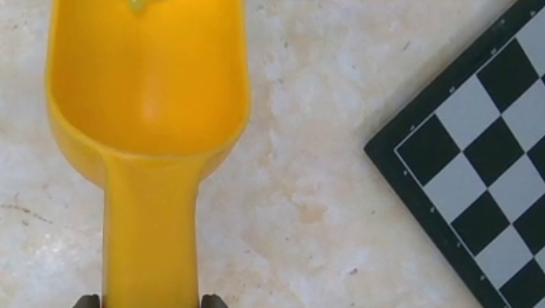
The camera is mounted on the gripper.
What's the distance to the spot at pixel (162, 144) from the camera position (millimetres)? 160 millimetres
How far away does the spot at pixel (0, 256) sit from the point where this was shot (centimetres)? 34 centimetres
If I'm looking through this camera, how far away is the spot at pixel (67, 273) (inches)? 14 inches
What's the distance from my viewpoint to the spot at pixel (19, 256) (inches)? 14 inches
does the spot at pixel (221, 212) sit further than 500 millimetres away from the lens Nope
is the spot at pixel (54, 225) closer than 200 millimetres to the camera Nope
